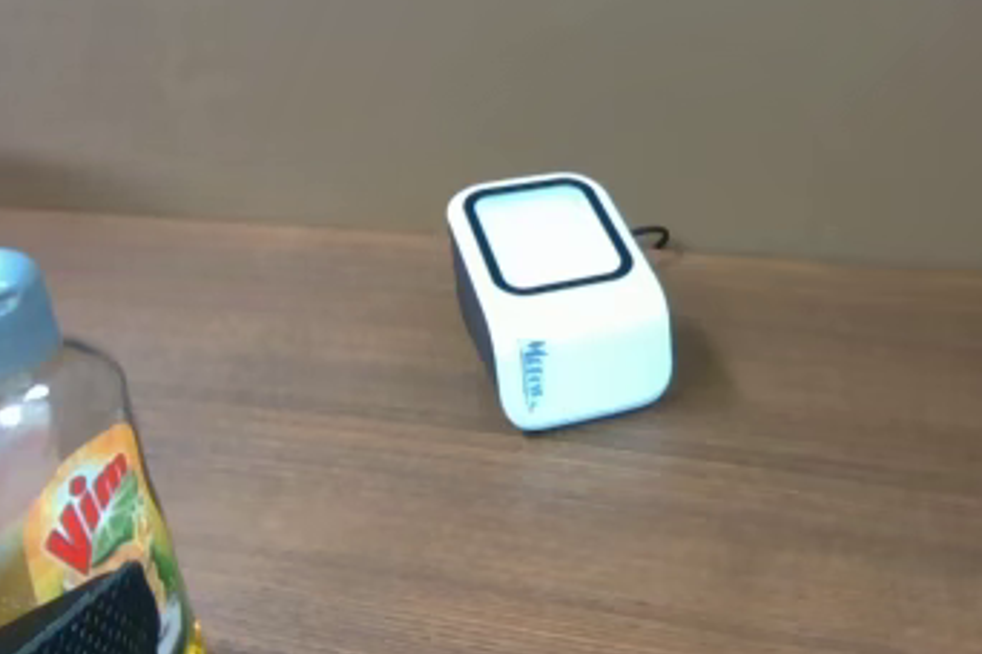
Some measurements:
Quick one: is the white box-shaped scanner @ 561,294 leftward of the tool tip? Yes.
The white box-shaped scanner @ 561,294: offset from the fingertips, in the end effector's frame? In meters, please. Left: 0.023 metres, down: 0.120 metres and forward: 0.330 metres.
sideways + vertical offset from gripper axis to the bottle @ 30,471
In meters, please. Left: 0.153 metres and down: 0.077 metres.
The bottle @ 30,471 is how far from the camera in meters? Roughly 0.244 metres.
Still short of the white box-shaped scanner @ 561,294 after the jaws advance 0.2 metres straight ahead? Yes.
